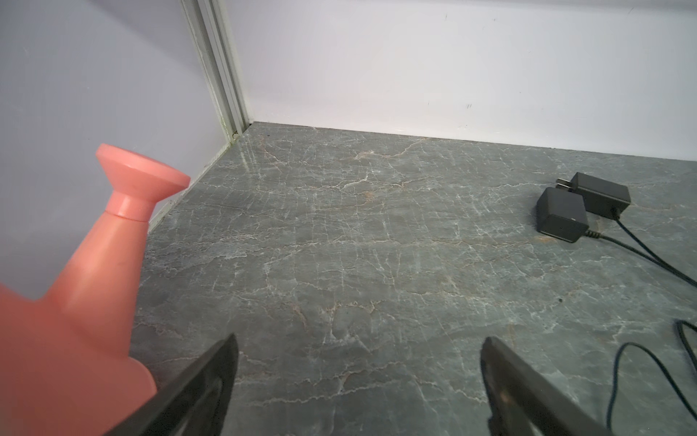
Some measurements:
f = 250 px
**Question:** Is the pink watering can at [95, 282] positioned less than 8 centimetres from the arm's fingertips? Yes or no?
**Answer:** no

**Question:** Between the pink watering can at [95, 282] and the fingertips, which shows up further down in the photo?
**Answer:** the fingertips

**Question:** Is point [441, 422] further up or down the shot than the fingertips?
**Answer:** down

